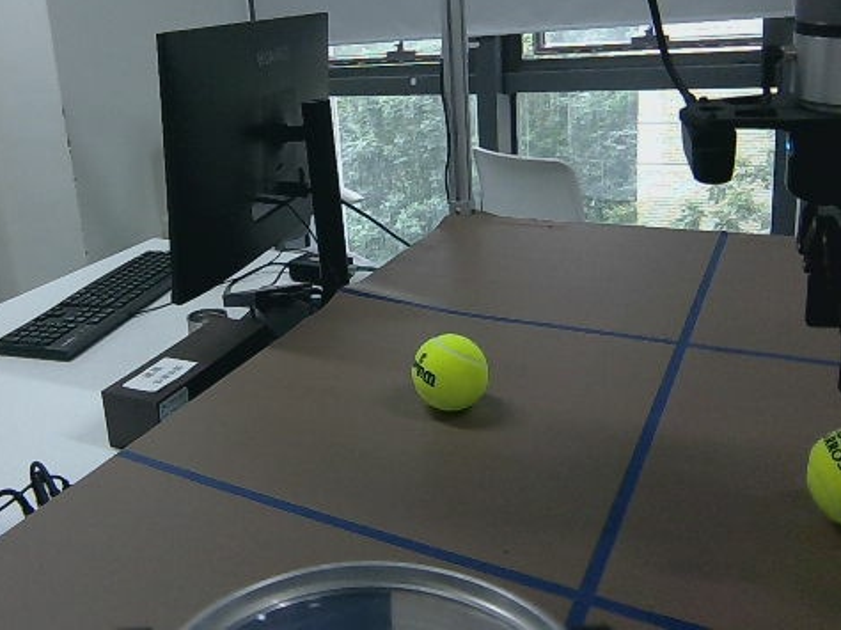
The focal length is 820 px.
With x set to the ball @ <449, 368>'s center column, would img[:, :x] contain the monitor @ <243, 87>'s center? yes
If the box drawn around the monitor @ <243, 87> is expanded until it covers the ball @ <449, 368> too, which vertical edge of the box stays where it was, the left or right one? left
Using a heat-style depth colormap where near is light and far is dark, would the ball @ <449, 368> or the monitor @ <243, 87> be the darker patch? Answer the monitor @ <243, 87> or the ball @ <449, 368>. the monitor
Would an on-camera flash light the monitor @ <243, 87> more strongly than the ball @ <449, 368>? no
